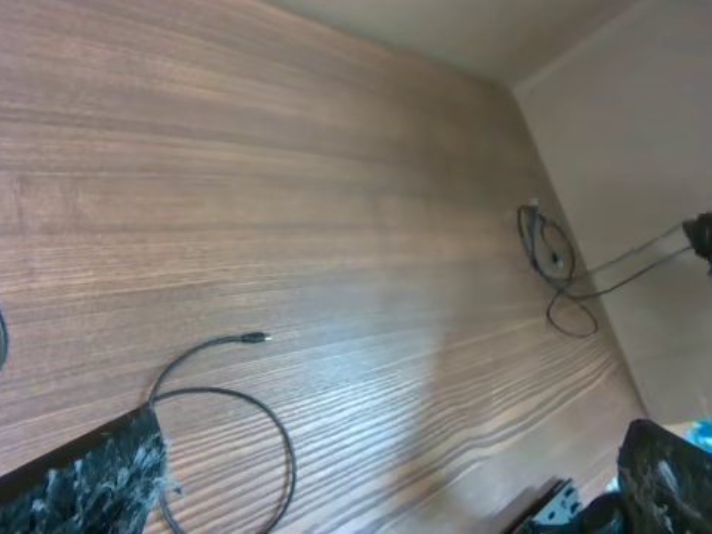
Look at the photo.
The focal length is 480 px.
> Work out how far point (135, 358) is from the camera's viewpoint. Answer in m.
0.391 meters
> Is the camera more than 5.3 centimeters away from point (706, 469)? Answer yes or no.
Yes
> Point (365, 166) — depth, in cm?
65.3 centimeters
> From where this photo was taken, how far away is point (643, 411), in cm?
90.4 centimeters
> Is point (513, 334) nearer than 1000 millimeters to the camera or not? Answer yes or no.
Yes
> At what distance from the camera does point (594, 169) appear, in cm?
96.9 centimeters
